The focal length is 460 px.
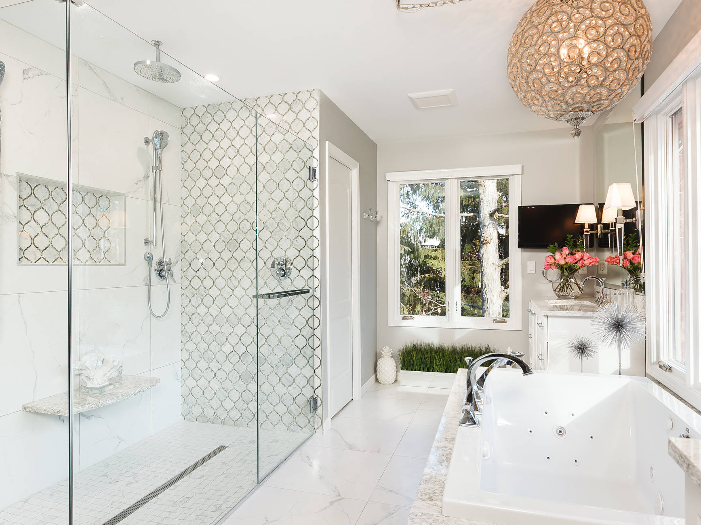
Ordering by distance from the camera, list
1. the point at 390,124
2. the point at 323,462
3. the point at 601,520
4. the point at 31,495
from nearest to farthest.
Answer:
the point at 601,520, the point at 31,495, the point at 323,462, the point at 390,124

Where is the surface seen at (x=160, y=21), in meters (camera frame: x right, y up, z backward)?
(-0.96, 1.22, -2.34)

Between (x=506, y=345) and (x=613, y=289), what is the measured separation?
53.7 inches

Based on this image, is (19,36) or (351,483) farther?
(351,483)

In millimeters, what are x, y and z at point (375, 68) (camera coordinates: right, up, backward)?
(158, 1230, -2918)

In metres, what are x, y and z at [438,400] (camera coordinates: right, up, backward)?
(0.77, -1.20, -3.95)

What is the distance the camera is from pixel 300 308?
3.10m

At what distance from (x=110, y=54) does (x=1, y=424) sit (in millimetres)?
1373

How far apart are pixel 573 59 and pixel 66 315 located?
70.5 inches

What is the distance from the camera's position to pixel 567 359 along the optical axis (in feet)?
8.83

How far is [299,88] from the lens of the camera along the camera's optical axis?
3.24 m

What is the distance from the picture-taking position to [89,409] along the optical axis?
1549mm

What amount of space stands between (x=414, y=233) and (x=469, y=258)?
2.00ft

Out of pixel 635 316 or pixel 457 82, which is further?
pixel 457 82

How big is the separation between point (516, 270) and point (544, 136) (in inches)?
50.3

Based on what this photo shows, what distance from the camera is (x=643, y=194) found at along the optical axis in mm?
2651

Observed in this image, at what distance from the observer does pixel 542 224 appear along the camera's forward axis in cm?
411

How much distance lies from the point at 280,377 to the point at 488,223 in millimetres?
2638

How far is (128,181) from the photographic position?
1.75 meters

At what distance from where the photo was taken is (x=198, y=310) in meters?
2.18

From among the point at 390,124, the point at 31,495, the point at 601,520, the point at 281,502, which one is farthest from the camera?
the point at 390,124

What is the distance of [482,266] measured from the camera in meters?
4.50

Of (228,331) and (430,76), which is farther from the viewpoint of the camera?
(430,76)
